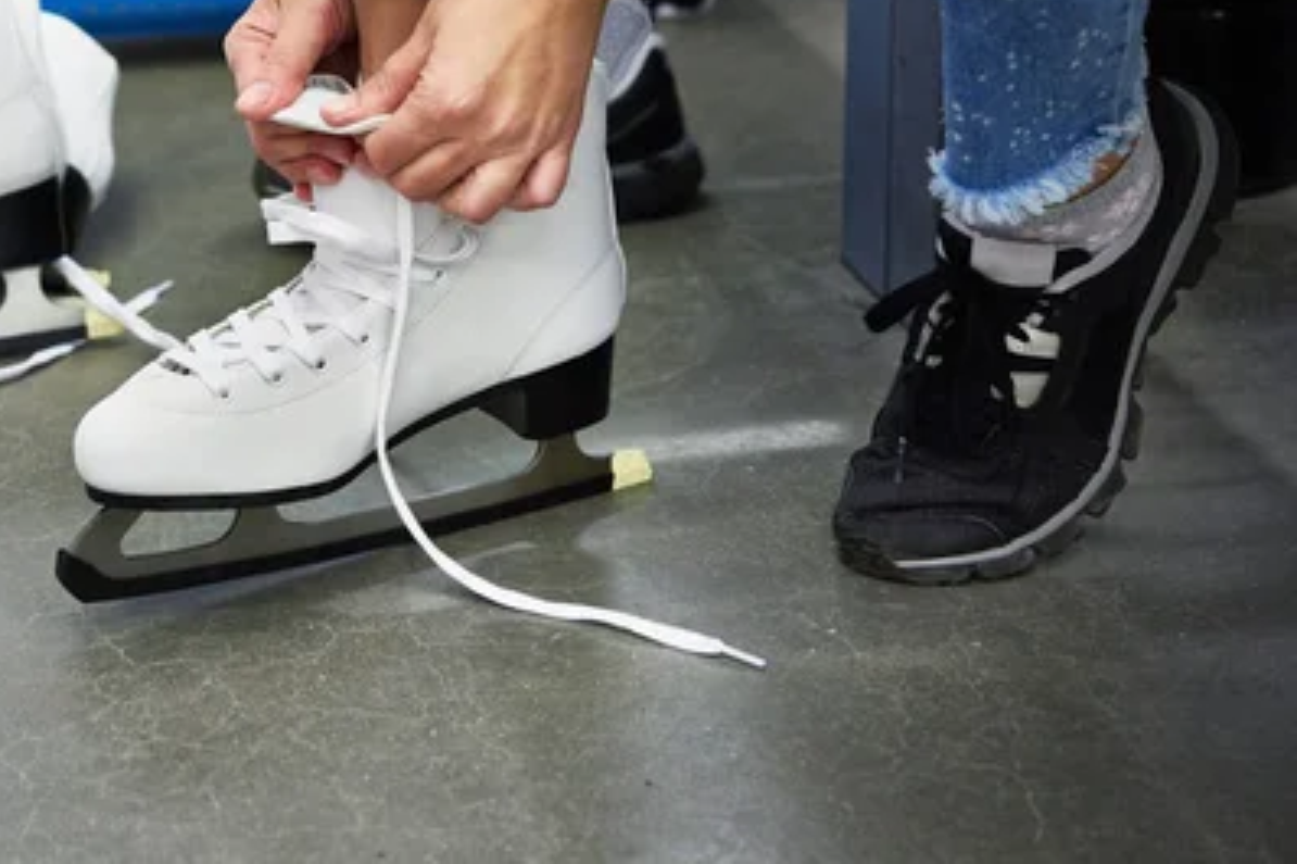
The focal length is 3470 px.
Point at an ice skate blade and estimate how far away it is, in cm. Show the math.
Location: (324, 536)
Edges: (57, 575), (611, 477)
Size in pixels = sqrt((611 - 57)^2 + (575 - 477)^2) = 563 px
Actual size: about 25.0 cm
Distance from the camera = focal length * actual size / size in pixels = 3470 * 25.0 / 563 = 154.1 cm
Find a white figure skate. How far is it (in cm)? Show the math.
Location: (369, 386)
Edges: (57, 562), (624, 275)
Size in pixels = sqrt((624 - 57)^2 + (562 - 275)^2) = 635 px
Actual size: about 28.1 cm
Distance from the camera = focal length * actual size / size in pixels = 3470 * 28.1 / 635 = 153.6 cm
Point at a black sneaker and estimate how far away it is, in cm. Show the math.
Location: (1024, 376)
Edges: (881, 572), (1220, 122)
Size in pixels = sqrt((1220 - 881)^2 + (572 - 122)^2) = 563 px
Actual size: about 24.4 cm
Distance from the camera = focal length * actual size / size in pixels = 3470 * 24.4 / 563 = 150.4 cm
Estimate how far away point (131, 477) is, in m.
1.505
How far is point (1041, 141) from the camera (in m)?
1.390
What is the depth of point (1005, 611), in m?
1.477
